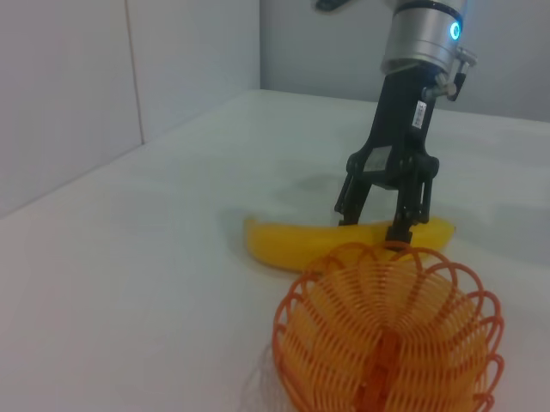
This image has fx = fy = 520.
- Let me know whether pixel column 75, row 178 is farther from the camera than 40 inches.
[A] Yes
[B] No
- B
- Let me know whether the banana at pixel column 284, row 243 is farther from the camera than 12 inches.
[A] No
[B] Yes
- B
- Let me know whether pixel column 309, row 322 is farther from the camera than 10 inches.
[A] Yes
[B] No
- A
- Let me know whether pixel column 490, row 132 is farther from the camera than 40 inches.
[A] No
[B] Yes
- A
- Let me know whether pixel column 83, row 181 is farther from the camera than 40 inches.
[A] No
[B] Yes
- A
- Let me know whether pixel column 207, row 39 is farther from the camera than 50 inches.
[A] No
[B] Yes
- A
